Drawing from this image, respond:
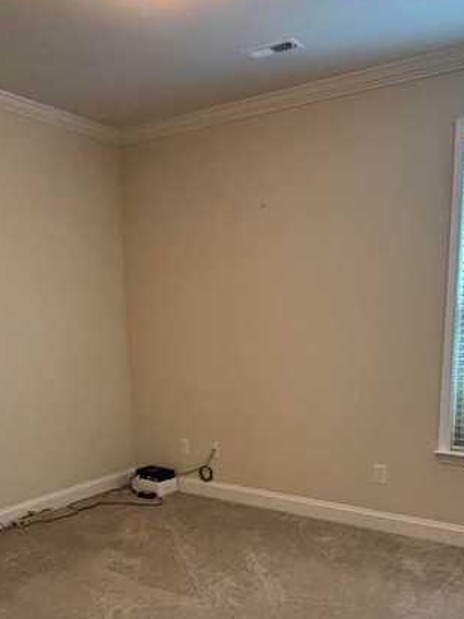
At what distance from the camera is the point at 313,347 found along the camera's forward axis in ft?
12.7

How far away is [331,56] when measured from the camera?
3472mm

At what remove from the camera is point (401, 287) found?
3557 millimetres

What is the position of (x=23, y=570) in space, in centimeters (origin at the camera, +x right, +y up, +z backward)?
(-112, -139, -304)

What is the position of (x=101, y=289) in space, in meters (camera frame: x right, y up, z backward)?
(-0.96, 0.12, -4.56)

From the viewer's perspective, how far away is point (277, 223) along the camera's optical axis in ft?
13.2

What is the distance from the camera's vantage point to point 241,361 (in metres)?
4.17

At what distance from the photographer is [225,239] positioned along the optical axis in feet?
13.9

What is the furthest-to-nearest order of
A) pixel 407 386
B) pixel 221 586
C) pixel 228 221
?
pixel 228 221 > pixel 407 386 > pixel 221 586

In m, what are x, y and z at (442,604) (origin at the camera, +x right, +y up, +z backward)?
(0.98, -1.36, -2.59)

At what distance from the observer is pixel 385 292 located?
361cm

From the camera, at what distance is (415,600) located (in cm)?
264

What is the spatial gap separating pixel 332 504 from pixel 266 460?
1.82ft

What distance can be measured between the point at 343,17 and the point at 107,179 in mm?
2174

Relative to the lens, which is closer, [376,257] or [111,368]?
[376,257]

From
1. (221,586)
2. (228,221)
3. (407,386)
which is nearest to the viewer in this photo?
(221,586)

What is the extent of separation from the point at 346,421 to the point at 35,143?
264cm

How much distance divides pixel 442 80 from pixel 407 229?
75cm

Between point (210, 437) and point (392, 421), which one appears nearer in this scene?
point (392, 421)

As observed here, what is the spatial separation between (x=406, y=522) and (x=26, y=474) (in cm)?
248

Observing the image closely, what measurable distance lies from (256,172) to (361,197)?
2.46 ft

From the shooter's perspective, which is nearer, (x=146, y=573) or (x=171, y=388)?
(x=146, y=573)

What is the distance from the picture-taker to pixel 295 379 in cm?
394
